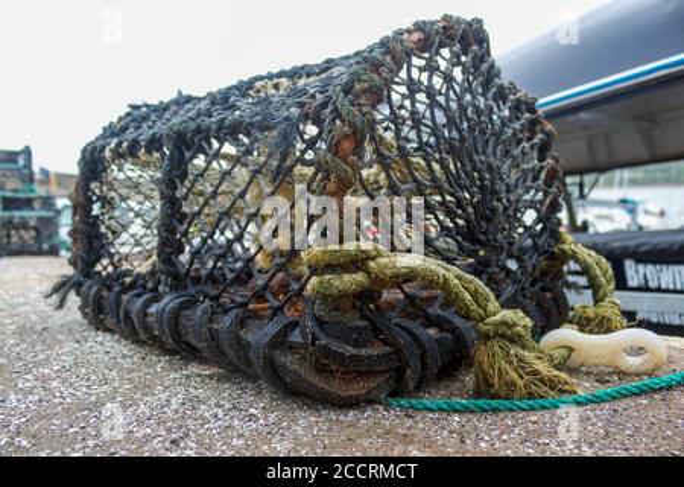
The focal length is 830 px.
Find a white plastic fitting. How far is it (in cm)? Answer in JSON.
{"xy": [610, 349], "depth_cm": 101.0}
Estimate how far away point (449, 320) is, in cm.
92.9
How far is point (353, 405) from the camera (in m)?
0.867
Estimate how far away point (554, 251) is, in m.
1.185
